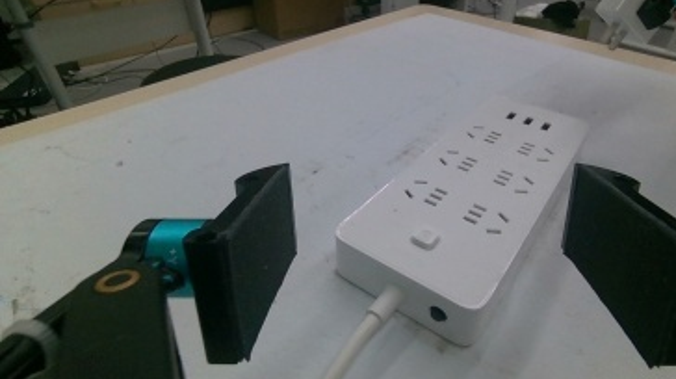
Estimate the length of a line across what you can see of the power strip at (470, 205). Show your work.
Actual size ≈ 8.6 cm
Opposite edges: (408, 169), (530, 240)
Apparent size = √((530 - 408)² + (240 - 169)²) = 141 px
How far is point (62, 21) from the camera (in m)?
1.39
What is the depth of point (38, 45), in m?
1.34
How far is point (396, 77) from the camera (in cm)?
44.9
